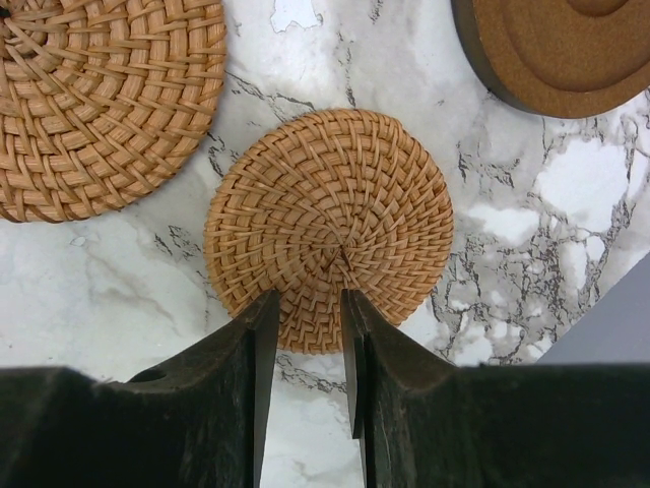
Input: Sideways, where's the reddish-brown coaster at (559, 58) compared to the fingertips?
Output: 9.1 centimeters to the right
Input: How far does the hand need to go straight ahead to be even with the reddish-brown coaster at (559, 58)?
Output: about 6.0 centimeters
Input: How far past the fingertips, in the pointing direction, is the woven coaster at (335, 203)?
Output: about 2.0 centimeters
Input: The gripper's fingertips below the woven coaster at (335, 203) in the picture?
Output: yes
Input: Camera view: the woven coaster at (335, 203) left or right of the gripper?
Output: right
